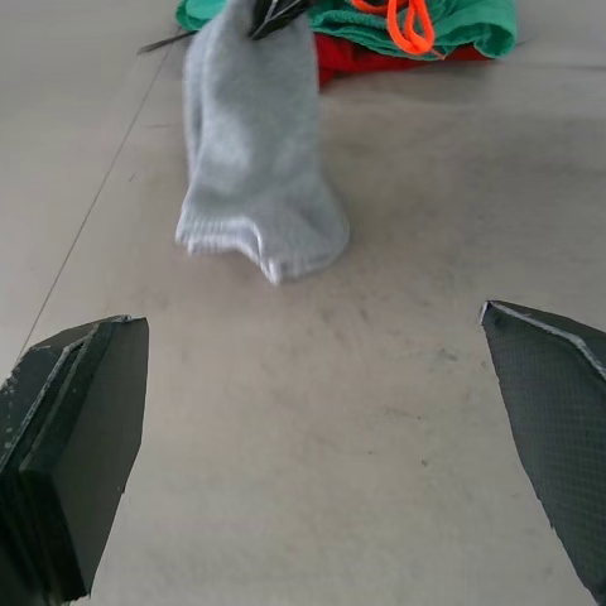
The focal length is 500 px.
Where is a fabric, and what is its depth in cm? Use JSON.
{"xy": [260, 201], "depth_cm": 27.3}
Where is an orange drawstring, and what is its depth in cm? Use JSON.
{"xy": [415, 43], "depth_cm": 30.8}
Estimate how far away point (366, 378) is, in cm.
22.5
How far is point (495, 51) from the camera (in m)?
0.339
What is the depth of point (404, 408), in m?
0.214
